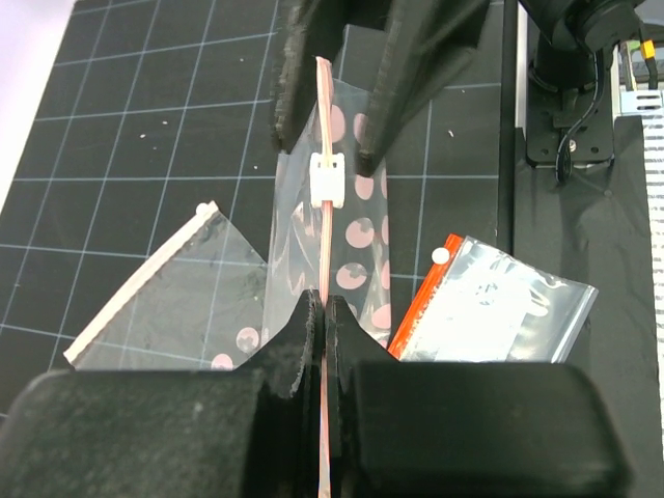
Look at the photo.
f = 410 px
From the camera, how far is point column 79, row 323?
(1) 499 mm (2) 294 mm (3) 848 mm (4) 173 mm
1
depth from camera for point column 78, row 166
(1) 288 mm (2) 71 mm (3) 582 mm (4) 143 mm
3
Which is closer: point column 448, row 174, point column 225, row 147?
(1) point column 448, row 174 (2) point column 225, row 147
1
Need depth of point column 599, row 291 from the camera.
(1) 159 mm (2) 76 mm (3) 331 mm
3
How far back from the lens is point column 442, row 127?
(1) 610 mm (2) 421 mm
2
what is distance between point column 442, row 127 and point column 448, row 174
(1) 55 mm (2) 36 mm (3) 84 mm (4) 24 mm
1
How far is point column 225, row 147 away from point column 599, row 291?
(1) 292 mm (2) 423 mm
2
